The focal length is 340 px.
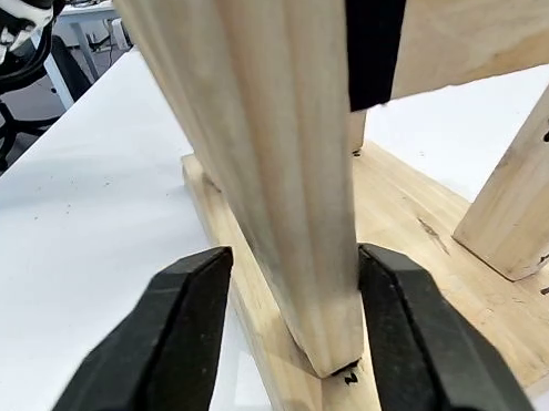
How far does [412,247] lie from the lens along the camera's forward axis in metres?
0.172

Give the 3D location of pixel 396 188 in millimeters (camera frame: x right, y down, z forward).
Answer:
(82, -11, 225)

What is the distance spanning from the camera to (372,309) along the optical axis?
84 millimetres

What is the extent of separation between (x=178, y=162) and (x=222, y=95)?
0.268 metres

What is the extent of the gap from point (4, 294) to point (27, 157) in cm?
18.7

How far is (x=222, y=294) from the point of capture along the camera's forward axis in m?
0.093

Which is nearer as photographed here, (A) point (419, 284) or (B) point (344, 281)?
(A) point (419, 284)

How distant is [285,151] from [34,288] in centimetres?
20.1

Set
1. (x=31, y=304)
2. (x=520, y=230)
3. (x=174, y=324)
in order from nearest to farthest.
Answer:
(x=174, y=324) → (x=520, y=230) → (x=31, y=304)

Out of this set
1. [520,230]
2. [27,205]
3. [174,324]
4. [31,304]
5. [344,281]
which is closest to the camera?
[174,324]

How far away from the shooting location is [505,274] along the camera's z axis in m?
0.150

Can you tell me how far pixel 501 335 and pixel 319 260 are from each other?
0.097m

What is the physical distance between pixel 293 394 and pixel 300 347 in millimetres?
18

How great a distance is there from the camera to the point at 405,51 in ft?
0.221

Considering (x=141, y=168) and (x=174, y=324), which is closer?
(x=174, y=324)

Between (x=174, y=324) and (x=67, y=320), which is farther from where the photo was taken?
(x=67, y=320)

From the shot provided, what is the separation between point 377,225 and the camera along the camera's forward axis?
7.56 inches

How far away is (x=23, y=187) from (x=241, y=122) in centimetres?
30.3

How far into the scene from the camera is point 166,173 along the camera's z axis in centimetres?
29.7

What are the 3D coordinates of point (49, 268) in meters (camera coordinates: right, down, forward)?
(-0.138, 0.039, 0.208)

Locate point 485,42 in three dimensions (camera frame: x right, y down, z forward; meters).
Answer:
(0.044, -0.034, 0.072)

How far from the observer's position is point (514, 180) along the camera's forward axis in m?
0.140

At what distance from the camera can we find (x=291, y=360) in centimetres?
12.3
